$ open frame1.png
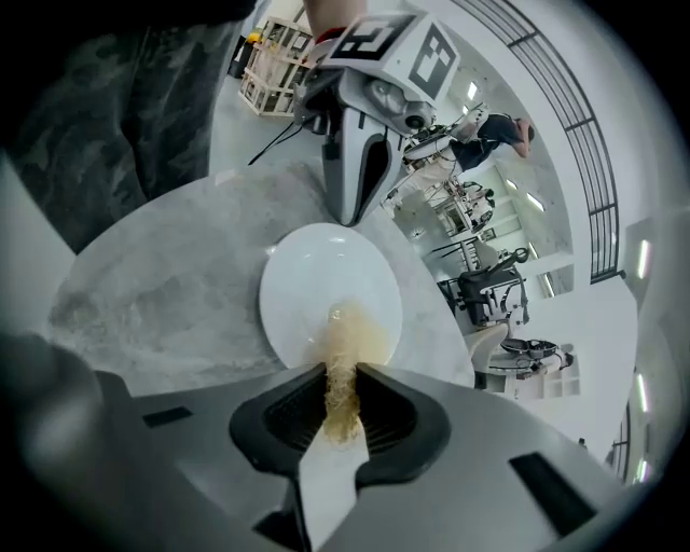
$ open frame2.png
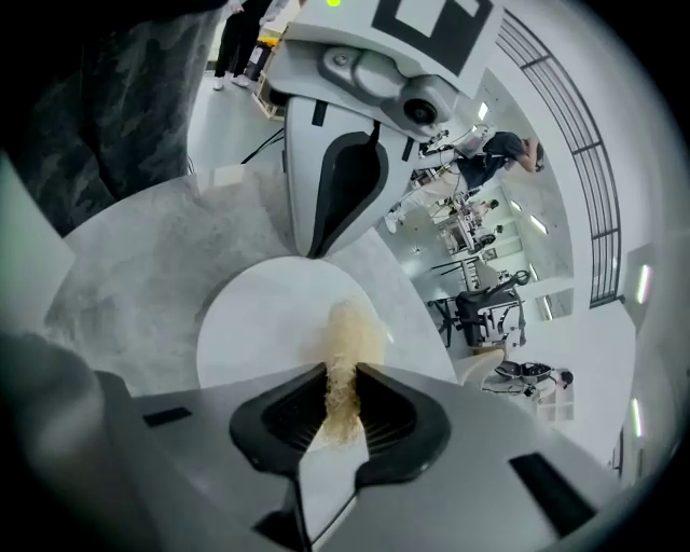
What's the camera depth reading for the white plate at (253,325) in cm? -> 10.2 centimeters
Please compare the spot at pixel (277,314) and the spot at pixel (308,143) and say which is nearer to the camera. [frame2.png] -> the spot at pixel (308,143)
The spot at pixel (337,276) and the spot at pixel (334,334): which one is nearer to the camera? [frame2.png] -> the spot at pixel (334,334)
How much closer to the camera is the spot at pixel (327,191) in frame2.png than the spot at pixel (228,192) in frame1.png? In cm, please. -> 2.6 centimeters
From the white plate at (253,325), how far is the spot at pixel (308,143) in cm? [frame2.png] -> 11.5 centimeters
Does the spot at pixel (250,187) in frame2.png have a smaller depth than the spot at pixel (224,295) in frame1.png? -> no
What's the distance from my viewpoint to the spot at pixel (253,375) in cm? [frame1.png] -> 9.8 centimeters
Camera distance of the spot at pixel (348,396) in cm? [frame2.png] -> 9.0 centimeters
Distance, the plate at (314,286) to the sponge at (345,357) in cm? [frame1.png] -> 6.4 centimeters
